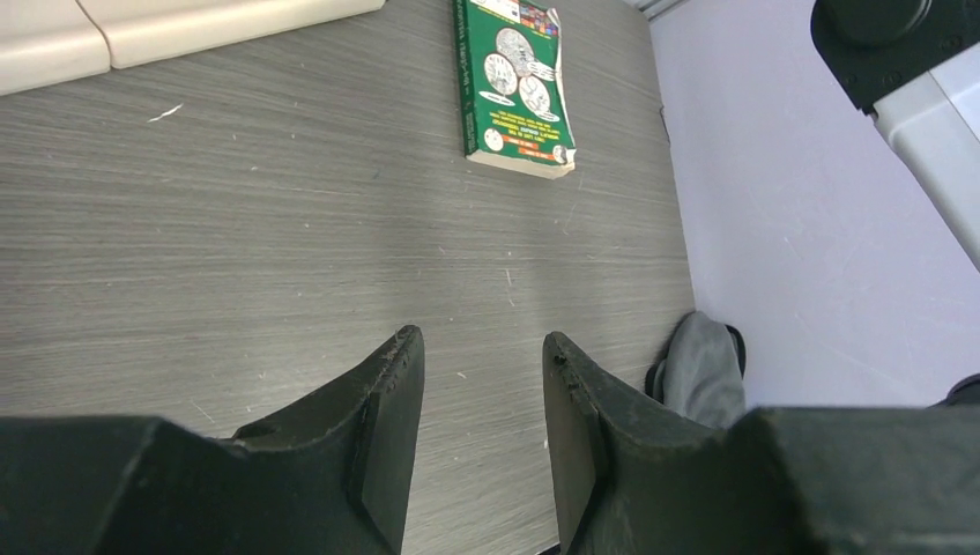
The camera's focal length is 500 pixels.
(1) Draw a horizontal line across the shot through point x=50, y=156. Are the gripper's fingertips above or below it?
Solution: below
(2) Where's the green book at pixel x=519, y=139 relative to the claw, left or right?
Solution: right
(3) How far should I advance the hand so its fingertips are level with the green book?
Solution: about 35.7 cm
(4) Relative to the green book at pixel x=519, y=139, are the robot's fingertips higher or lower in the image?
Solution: lower
